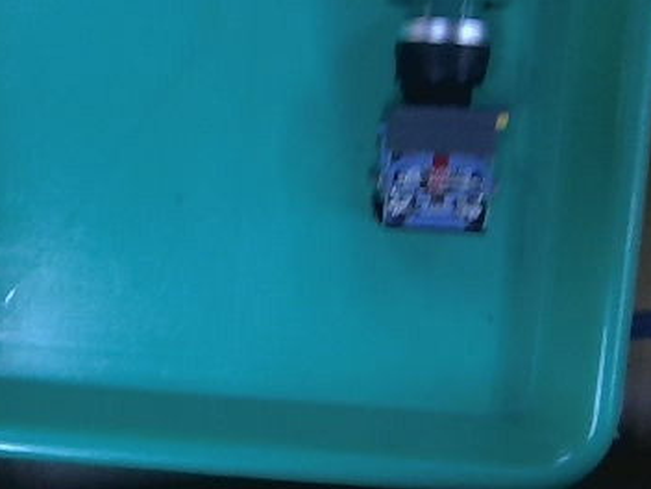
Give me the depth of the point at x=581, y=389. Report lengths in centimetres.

28.8 cm.

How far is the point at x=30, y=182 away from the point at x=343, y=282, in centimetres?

Approximately 11.3 cm.

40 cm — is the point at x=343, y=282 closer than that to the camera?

Yep.

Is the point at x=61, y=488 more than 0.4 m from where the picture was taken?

Nope.

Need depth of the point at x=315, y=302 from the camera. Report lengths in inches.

The point at x=315, y=302 sits about 11.8 in away.

